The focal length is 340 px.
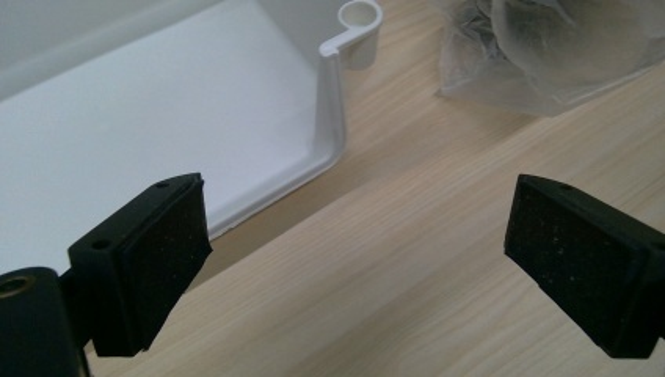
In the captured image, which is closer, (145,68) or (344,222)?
(344,222)

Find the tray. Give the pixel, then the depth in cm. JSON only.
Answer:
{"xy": [157, 118], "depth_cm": 22.5}

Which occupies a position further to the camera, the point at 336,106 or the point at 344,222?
the point at 344,222

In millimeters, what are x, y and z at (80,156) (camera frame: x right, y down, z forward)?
(-161, -21, 215)

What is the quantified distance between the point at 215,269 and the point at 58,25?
0.693ft

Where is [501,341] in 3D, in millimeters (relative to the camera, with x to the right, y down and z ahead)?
(82, 74, 165)

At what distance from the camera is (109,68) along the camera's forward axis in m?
0.24

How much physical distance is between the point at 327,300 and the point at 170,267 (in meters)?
0.11

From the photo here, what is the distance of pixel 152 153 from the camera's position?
21.4 centimetres

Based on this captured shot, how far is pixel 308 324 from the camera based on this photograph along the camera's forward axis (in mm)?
171

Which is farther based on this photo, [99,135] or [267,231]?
[99,135]

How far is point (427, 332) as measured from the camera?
6.60 inches

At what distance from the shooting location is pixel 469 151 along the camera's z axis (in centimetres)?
20.6

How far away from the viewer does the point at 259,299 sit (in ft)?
0.58

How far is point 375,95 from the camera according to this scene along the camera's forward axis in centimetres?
22.6

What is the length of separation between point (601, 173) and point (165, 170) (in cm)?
26.0

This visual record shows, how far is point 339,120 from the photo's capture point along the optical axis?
0.18 metres

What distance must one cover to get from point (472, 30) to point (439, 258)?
0.528 ft
